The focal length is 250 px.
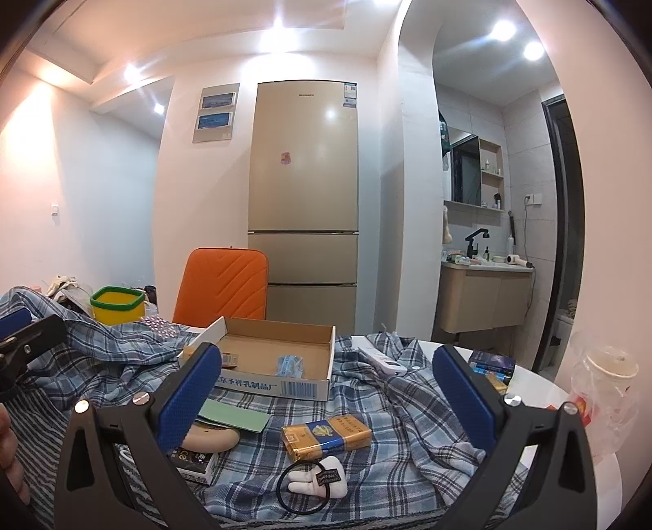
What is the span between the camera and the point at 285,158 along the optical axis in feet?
3.59

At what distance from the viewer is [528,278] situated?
1.33 meters

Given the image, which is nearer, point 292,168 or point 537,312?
point 292,168

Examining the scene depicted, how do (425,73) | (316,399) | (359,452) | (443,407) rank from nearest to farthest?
(359,452), (443,407), (316,399), (425,73)

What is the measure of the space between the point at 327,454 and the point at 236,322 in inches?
14.41

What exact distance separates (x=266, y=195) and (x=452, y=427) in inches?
44.38

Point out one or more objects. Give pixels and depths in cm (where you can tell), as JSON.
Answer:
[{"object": "plaid shirt", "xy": [387, 412], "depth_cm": 29.3}, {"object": "white plush tooth charm", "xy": [320, 480], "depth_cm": 16.2}, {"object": "bagged paper cup", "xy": [607, 374]}, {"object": "power strip", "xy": [381, 359], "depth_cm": 38.8}, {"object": "gold cigarette pack", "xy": [326, 435], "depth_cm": 22.3}]

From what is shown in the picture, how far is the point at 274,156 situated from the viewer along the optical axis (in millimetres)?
1089

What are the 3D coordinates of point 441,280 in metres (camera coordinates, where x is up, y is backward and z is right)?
(-0.046, -1.410, 0.711)

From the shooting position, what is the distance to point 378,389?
34.3 centimetres

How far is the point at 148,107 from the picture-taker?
182.3 cm

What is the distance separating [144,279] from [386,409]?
3715 mm

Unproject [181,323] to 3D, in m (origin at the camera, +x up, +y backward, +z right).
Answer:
(-0.178, -0.770, -0.509)

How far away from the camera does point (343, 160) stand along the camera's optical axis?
1112 mm

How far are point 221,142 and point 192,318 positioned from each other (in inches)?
53.91

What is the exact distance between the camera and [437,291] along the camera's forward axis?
132.3 cm

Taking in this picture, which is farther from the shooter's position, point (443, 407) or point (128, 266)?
point (128, 266)

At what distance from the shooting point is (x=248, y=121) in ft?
4.97
